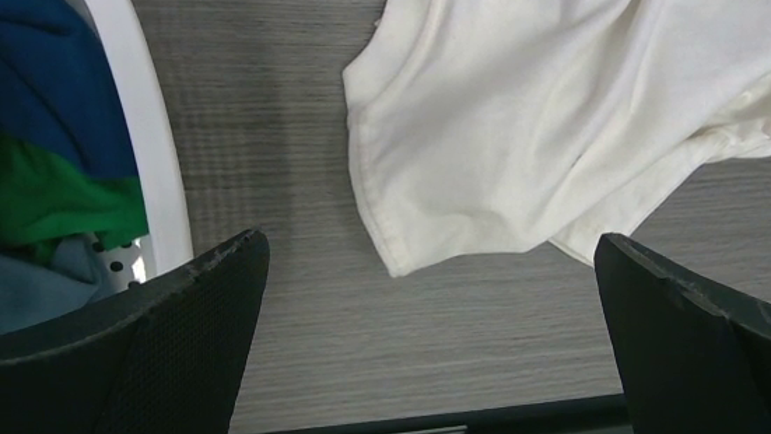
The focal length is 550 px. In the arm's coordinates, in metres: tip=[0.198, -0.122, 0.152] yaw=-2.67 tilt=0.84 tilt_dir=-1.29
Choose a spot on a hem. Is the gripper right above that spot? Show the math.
Hem: pixel (392, 238)
Spot straight below the gripper: (389, 203)
Offset right in the picture ~ 0.001 m
Offset up in the picture ~ -0.016 m
Picture right, in the arm's axes = (cos(yaw), sin(yaw)) = (cos(-2.67), sin(-2.67)) = (-0.891, -0.454)
Picture up, in the arm's axes = (-sin(yaw), cos(yaw)) = (0.454, -0.891)
Move = offset right * picture right + offset up * picture up = 0.001 * (-0.891, -0.454) + (-0.016) * (0.454, -0.891) = (-0.008, 0.014) m
Target = tip + move = (0.198, -0.122) + (-0.008, 0.014) = (0.190, -0.108) m
Distance to move = sqrt((-0.008)**2 + 0.014**2) = 0.016 m
Lined up (within 0.02 m)? 0.016 < 0.02, so yes
